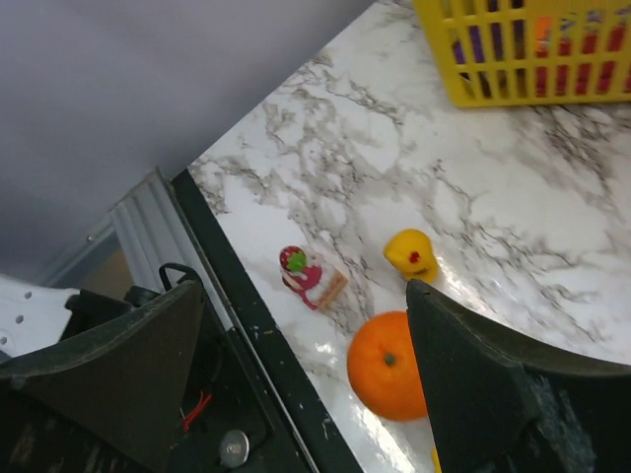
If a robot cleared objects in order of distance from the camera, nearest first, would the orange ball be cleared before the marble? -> Yes.
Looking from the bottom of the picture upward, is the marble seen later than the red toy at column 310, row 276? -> Yes.
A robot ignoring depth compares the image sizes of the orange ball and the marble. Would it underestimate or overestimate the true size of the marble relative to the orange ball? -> Underestimate.
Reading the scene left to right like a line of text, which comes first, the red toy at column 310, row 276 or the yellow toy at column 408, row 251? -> The red toy.
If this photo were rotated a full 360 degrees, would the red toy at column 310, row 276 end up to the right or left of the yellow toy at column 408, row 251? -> Left.
